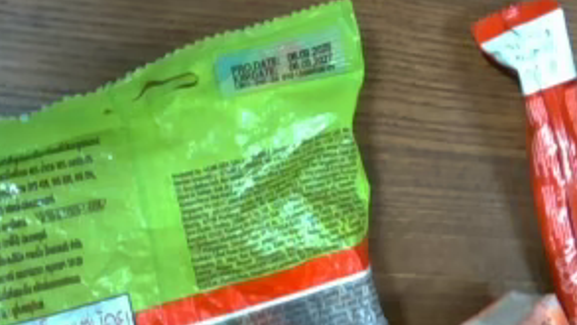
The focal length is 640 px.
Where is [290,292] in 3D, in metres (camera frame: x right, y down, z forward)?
(0.001, 0.039, 0.192)

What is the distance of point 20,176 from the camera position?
194 millimetres

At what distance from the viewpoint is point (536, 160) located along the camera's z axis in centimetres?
21.6

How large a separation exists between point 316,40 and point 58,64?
0.087m

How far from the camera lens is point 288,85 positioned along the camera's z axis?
19.9 cm

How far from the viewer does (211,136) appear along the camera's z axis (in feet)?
0.653

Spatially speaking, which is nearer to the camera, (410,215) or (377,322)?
(377,322)

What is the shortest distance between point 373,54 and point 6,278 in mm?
136

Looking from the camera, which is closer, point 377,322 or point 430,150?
point 377,322

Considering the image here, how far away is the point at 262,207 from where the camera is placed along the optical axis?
0.197m

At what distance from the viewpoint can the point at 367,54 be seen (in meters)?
0.226

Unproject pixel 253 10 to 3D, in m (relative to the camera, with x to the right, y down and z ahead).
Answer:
(-0.011, -0.052, 0.224)

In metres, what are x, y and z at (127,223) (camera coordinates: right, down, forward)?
(-0.047, 0.018, 0.195)

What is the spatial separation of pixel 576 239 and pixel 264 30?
130 mm

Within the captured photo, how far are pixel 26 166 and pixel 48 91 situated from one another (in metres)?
0.035

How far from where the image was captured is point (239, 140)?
0.652 ft

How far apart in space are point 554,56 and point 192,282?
14.3 centimetres

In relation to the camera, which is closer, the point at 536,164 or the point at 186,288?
the point at 186,288

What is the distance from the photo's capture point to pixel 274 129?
199mm

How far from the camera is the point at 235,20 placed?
8.81 inches

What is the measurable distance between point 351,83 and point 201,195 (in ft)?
0.190
